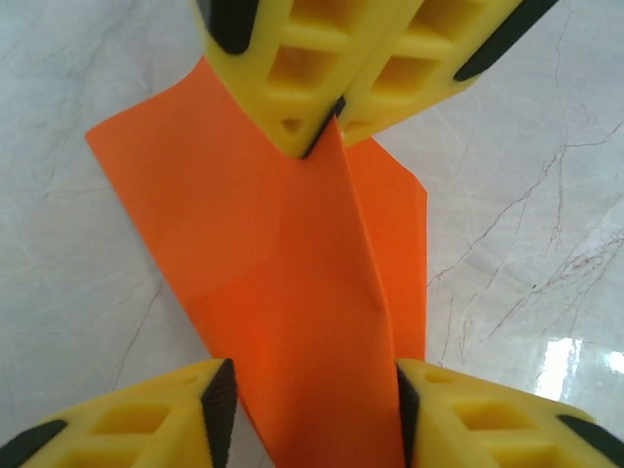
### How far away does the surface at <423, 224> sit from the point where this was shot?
approx. 13.6 cm

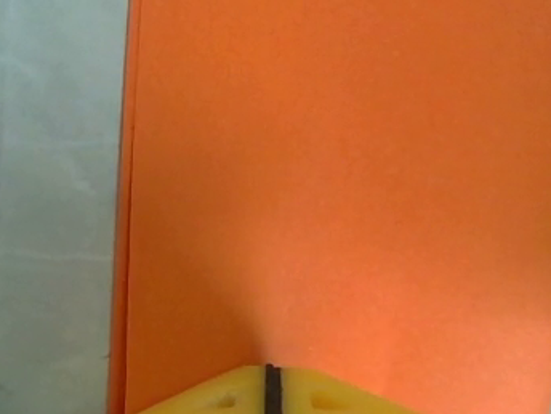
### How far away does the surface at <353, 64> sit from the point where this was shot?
approx. 9.2 cm

